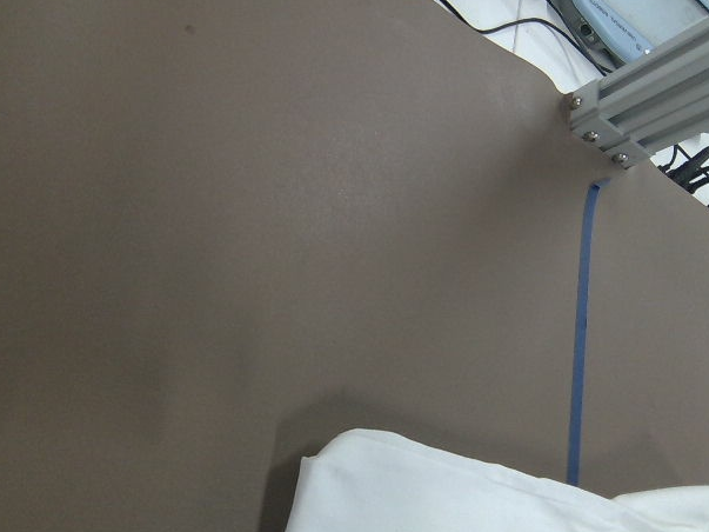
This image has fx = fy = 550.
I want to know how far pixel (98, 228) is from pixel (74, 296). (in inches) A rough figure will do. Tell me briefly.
A straight line from pixel (98, 228) to pixel (74, 296) would be 1 inch long.
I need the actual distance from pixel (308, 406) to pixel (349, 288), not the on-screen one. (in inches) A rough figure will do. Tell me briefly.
Straight-line distance, pixel (308, 406) to pixel (349, 288): 2 inches.
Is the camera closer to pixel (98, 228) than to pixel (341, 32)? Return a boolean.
True
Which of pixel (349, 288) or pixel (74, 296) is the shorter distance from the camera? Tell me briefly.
Between pixel (349, 288) and pixel (74, 296), the one closer to the camera is pixel (74, 296).
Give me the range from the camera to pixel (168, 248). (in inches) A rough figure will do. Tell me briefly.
Pixel (168, 248) has a depth from the camera of 9 inches.
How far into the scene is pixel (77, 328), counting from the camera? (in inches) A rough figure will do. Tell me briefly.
The camera sees pixel (77, 328) at a depth of 8 inches.
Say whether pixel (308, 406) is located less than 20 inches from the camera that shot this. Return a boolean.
True
